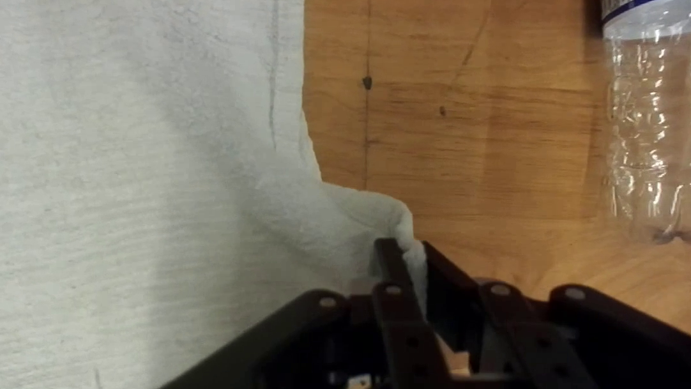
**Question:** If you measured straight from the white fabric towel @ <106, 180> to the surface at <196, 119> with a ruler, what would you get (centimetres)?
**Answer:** about 4.7 centimetres

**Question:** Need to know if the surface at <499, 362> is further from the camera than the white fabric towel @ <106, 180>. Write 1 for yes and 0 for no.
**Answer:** 0

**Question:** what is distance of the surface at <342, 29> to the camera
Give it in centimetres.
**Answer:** about 23.2 centimetres

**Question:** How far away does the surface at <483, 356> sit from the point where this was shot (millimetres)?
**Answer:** about 111 millimetres

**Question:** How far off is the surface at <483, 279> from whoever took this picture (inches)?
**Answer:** about 5.4 inches

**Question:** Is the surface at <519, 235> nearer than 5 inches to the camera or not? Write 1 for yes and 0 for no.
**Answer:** 0

